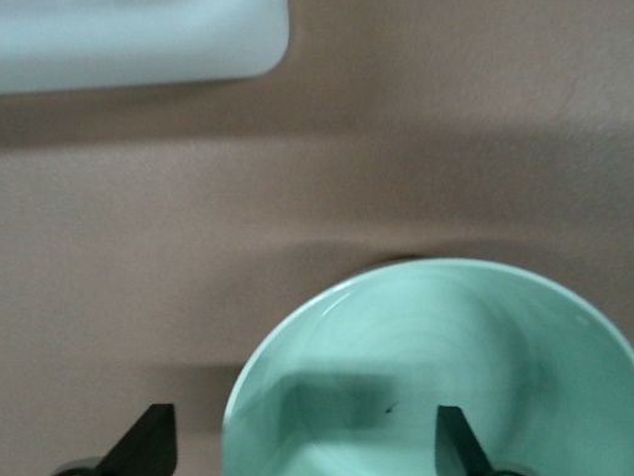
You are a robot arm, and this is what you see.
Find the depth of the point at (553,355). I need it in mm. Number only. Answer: 153
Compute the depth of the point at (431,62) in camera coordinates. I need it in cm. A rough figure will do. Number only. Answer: 15
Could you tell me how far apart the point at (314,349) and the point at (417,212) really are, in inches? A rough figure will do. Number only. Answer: 2
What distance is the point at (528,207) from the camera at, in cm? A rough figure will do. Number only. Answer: 16
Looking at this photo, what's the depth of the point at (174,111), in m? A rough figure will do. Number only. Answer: 0.16
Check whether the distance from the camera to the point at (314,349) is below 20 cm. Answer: yes
